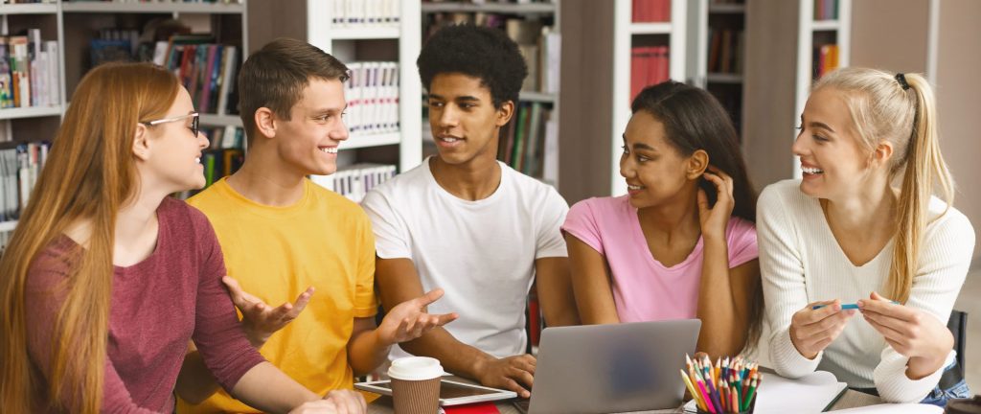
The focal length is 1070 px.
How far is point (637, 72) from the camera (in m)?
4.625
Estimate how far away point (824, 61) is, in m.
5.805
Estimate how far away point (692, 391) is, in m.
1.522
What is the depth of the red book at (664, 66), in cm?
467.2
